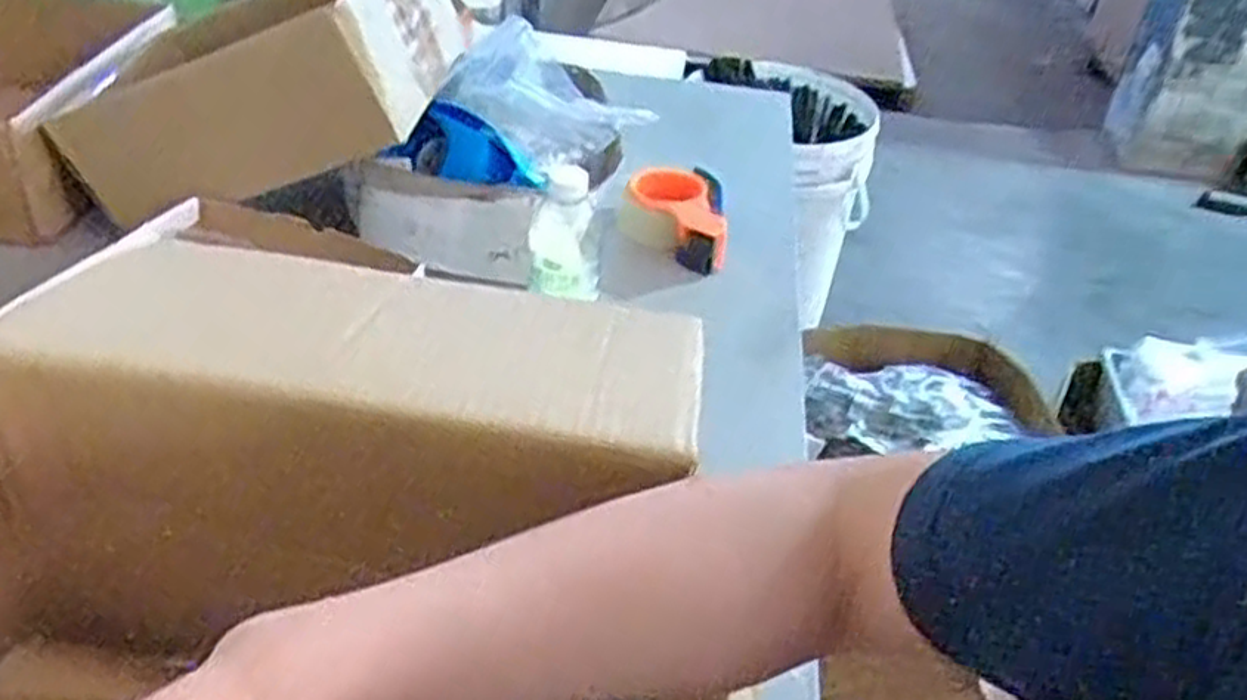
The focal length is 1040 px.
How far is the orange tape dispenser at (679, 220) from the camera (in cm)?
106.4
